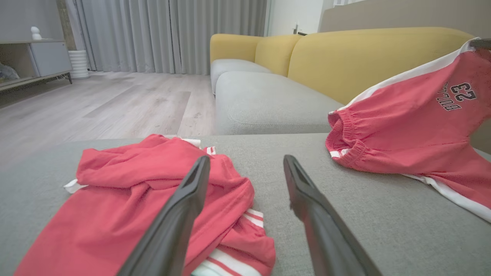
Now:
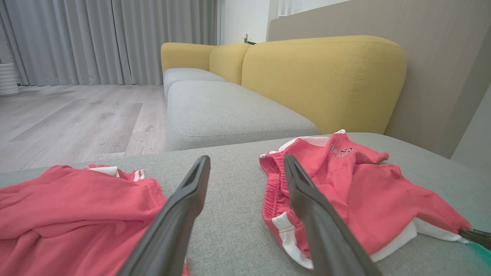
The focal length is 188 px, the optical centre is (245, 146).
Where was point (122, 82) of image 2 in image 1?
[173, 72]
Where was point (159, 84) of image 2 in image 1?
[206, 75]
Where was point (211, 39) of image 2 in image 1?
[258, 30]
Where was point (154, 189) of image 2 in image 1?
[228, 163]
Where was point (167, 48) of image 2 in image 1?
[216, 40]
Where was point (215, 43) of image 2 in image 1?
[261, 34]
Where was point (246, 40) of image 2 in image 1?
[296, 30]
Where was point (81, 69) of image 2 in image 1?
[139, 58]
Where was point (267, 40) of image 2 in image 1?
[320, 30]
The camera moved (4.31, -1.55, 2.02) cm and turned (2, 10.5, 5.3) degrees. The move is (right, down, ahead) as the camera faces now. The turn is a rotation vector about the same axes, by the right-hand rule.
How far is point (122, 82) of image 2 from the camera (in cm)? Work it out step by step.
In image 1: (173, 72)
Lens distortion: small
Corrected for the turn = (173, 72) rotated by (-2, -10.5, -5.3) degrees = (124, 82)
Shift in x = 124 - 122 = 2 px, too small to triangulate
Estimated depth ≈ 298.1 cm
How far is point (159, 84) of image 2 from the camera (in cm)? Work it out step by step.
In image 1: (206, 75)
Lens distortion: small
Corrected for the turn = (206, 75) rotated by (-2, -10.5, -5.3) degrees = (162, 84)
Shift in x = 162 - 159 = 3 px, too small to triangulate
Estimated depth ≈ 307.1 cm
